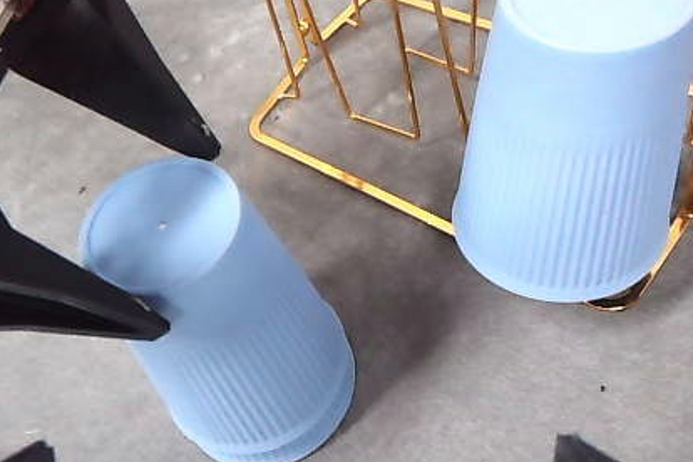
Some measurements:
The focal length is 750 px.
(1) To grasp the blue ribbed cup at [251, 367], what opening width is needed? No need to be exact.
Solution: 7 cm.
